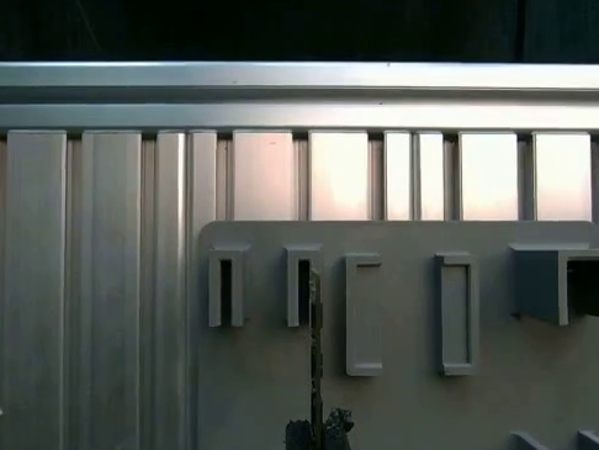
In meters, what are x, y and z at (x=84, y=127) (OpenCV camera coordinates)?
(-0.112, -0.051, 0.251)

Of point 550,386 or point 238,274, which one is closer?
point 238,274

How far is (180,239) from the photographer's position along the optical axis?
0.819ft

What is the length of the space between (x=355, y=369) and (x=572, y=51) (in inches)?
44.89

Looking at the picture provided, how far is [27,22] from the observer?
104.3 cm

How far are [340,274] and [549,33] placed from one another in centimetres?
110.5

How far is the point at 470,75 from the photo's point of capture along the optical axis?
0.262 metres

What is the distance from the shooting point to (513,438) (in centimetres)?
24.8

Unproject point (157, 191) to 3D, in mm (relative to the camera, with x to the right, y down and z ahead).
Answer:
(-74, -17, 251)

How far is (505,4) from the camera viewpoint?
1.101 metres

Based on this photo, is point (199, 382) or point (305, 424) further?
point (199, 382)

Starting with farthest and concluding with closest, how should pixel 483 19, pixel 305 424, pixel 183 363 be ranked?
1. pixel 483 19
2. pixel 183 363
3. pixel 305 424

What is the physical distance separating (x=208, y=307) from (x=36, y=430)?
0.118 m

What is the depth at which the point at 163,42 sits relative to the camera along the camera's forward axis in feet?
3.464

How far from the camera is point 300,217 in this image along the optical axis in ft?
0.834

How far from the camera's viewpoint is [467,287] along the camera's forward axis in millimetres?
240
